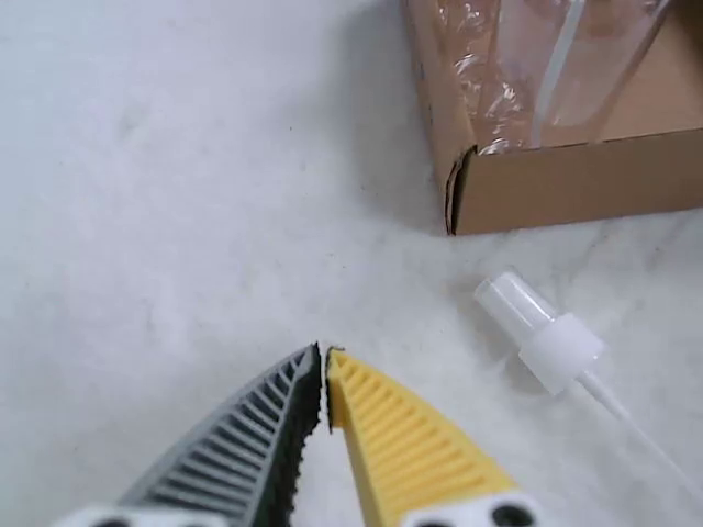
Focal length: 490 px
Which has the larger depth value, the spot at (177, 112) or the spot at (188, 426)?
The spot at (177, 112), it's more distant.
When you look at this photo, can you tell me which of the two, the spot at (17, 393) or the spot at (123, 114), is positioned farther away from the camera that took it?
The spot at (123, 114).
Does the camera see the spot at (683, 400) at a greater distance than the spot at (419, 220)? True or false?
False
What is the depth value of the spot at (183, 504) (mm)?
Somewhere near 80mm.
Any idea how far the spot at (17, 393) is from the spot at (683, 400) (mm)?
Looks like 228mm.
